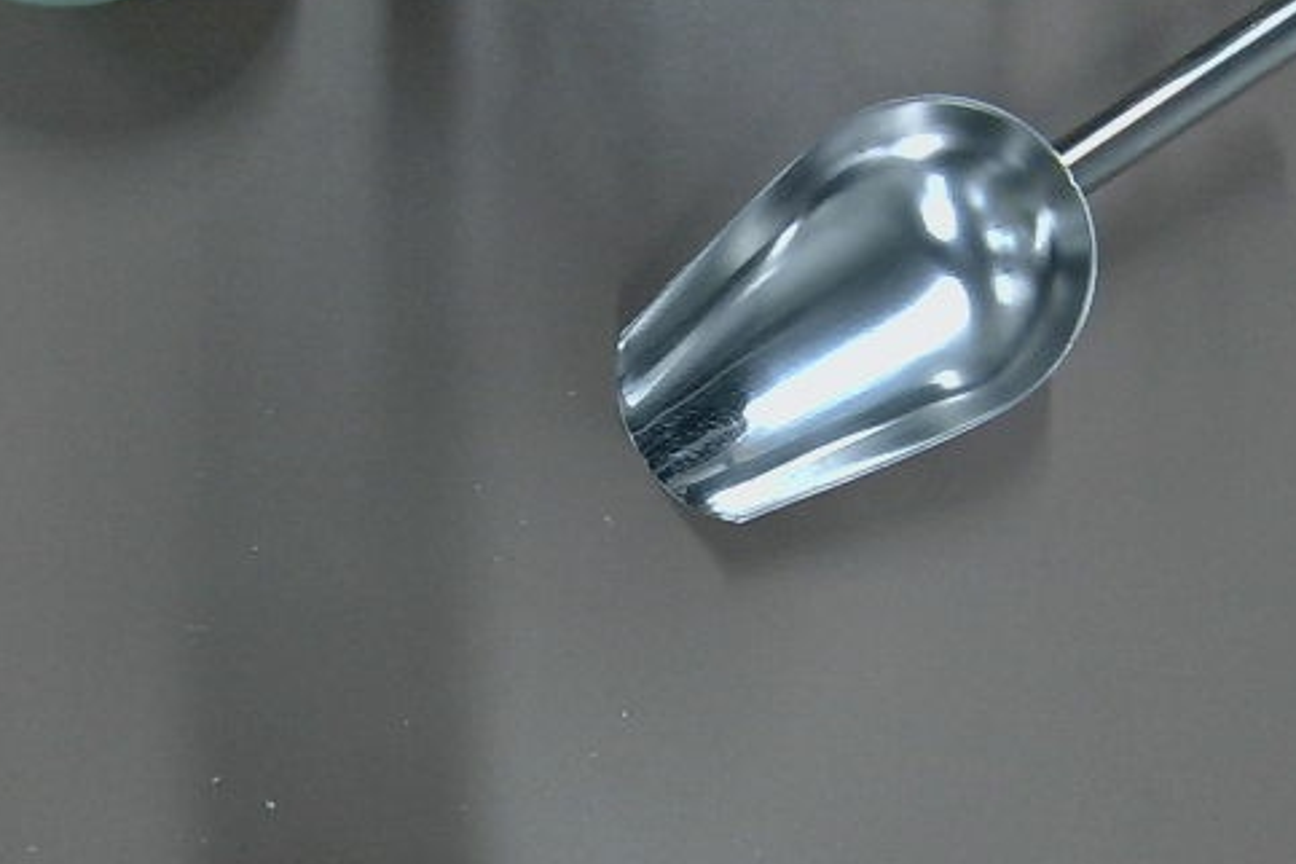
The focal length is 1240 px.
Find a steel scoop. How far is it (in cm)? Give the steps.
Position in the image: (873, 312)
Opposite edges: (910, 100), (1079, 325)
Size in the image = sqrt((1079 - 910)^2 + (325 - 100)^2) = 281 px
Real size ≈ 8.4 cm
Distance from the camera = focal length * real size / size in the image = 1240 * 8.4 / 281 = 37.1 cm
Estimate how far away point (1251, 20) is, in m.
0.358
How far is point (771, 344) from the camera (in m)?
0.376
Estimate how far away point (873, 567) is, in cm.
40.0
